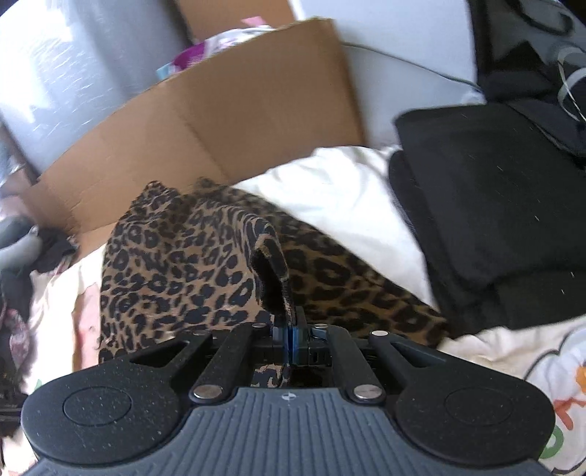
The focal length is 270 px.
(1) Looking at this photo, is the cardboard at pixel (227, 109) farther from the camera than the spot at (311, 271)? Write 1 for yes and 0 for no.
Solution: 1
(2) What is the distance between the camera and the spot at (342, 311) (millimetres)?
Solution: It's roughly 205 millimetres from the lens.
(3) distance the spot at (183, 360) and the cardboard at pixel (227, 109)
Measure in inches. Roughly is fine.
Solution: The distance is about 13 inches.
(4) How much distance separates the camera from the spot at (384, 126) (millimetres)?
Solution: 342 millimetres.
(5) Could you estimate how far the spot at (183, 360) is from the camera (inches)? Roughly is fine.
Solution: Around 3 inches.
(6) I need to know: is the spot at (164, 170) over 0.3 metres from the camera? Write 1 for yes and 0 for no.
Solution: 1
